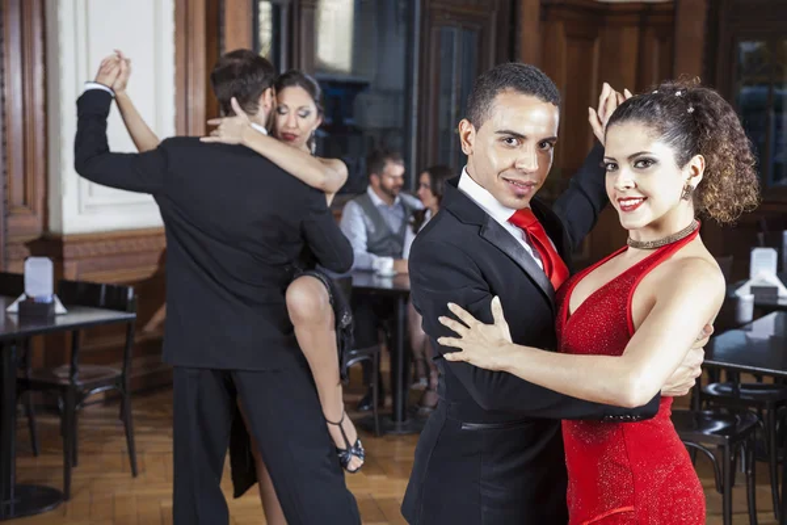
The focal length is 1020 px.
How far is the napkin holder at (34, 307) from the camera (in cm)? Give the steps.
Edges: (18, 309), (54, 309)
Actual size ~ 14.8 cm
Apparent size = 54 - 18 = 36 px
Distance from the camera = focal length * actual size / apparent size = 1020 * 14.8 / 36 = 419.3 cm
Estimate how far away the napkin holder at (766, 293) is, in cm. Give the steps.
Edges: (750, 293), (778, 293)
Actual size ~ 12.5 cm
Apparent size = 778 - 750 = 28 px
Distance from the camera = focal length * actual size / apparent size = 1020 * 12.5 / 28 = 455.4 cm
